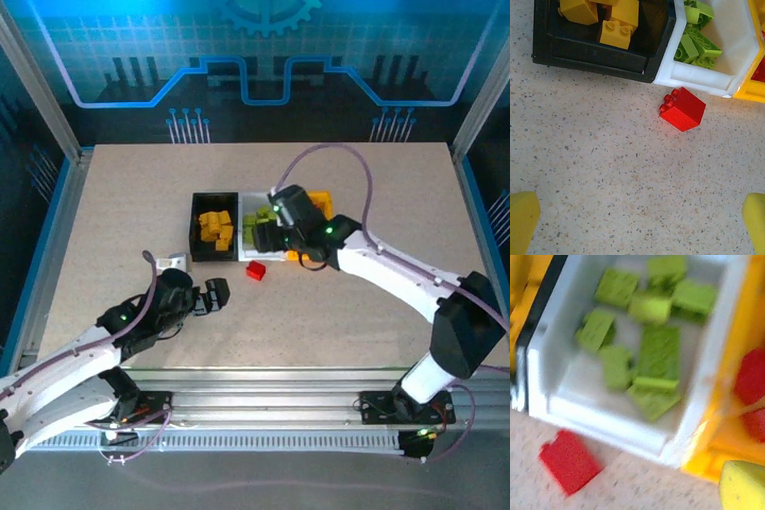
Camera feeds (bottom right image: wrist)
The red lego at pixel (x=571, y=461) is roughly 3.3 cm across.
